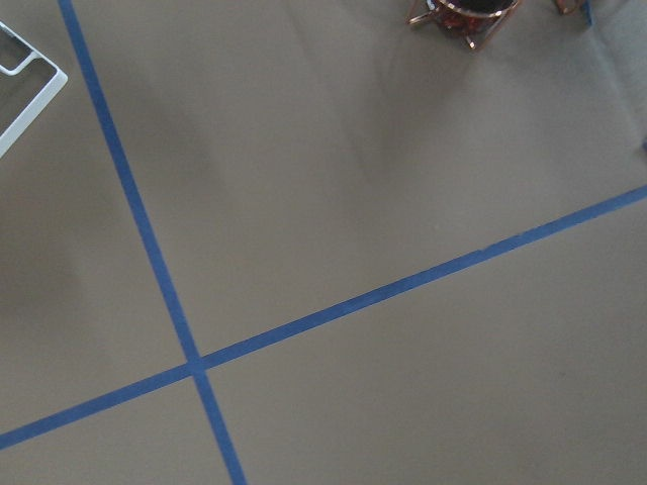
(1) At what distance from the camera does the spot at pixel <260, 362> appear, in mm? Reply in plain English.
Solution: Somewhere near 344 millimeters.
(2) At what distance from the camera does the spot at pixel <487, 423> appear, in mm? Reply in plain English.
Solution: Somewhere near 350 millimeters.
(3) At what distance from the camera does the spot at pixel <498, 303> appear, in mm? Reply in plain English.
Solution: Somewhere near 360 millimeters.
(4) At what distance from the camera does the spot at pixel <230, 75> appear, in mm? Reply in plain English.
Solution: Somewhere near 364 millimeters.
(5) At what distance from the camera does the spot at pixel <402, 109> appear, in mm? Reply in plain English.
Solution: Somewhere near 371 millimeters.
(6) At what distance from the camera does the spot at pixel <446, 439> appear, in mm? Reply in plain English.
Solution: Somewhere near 347 millimeters.
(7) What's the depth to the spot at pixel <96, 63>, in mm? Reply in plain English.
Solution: Roughly 358 millimeters from the viewpoint.
